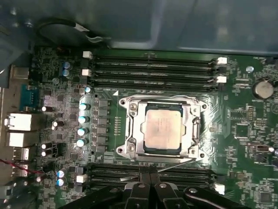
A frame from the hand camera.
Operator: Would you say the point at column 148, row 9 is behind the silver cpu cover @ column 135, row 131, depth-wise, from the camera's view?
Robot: nope
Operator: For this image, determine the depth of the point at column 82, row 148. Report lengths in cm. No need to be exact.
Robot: It's about 20 centimeters away.
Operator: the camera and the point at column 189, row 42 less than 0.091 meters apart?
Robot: nope
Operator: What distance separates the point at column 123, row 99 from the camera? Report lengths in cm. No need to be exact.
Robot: The depth is 20 centimeters.
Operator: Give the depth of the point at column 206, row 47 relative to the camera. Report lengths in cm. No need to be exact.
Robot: 19 centimeters or so.
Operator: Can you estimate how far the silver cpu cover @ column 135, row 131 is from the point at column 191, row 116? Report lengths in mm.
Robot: Around 64 millimeters, point to point.
